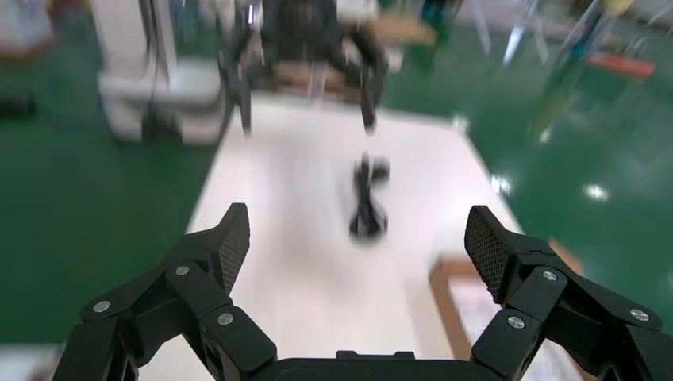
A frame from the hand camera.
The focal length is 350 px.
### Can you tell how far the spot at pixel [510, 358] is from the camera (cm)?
7.1 centimeters

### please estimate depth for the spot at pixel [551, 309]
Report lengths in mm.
85 millimeters

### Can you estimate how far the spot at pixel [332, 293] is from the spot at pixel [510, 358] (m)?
0.414 meters

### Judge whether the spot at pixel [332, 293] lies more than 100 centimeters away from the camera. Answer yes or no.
No

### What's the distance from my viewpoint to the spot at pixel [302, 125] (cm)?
74.8 centimeters

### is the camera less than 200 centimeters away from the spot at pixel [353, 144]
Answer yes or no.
Yes

